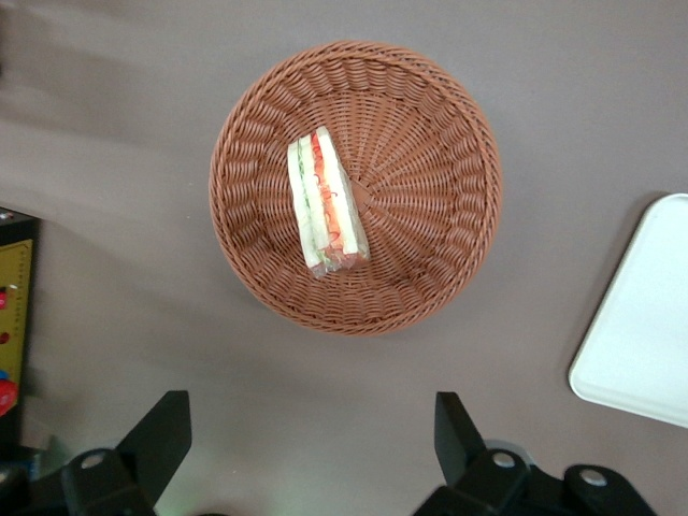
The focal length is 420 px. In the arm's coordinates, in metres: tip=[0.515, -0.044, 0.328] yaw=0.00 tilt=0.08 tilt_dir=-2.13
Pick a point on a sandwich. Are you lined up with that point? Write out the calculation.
Sandwich: at (325, 205)
Where the gripper would land: (341, 268)
Gap right in the picture ≈ -0.016 m
Gap up in the picture ≈ 0.052 m
Picture right, in the arm's axes = (cos(yaw), sin(yaw)) = (cos(0.00), sin(0.00)) = (1.000, 0.000)
Picture up, in the arm's axes = (-sin(yaw), cos(yaw)) = (0.000, 1.000)
Move = gap right × picture right + gap up × picture up = -0.016 × (1.000, 0.000) + 0.052 × (0.000, 1.000) = (-0.016, 0.052) m
New position = tip + move = (0.515, -0.044) + (-0.016, 0.052) = (0.499, 0.008) m
Distance to move = √((-0.016)² + 0.052²) = 0.054 m
Lined up (within 0.02 m)? 0.054 ≥ 0.02, so no
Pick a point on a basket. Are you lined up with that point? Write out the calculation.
Basket: at (430, 141)
Where the gripper would land: (341, 268)
Gap right in the picture ≈ 0.090 m
Gap up in the picture ≈ 0.112 m
Picture right, in the arm's axes = (cos(yaw), sin(yaw)) = (cos(0.00), sin(0.00)) = (1.000, 0.000)
Picture up, in the arm's axes = (-sin(yaw), cos(yaw)) = (0.000, 1.000)
Move = gap right × picture right + gap up × picture up = 0.090 × (1.000, 0.000) + 0.112 × (0.000, 1.000) = (0.090, 0.112) m
New position = tip + move = (0.515, -0.044) + (0.090, 0.112) = (0.605, 0.068) m
Distance to move = √(0.090² + 0.112²) = 0.144 m
Lined up (within 0.02 m)? 0.144 ≥ 0.02, so no
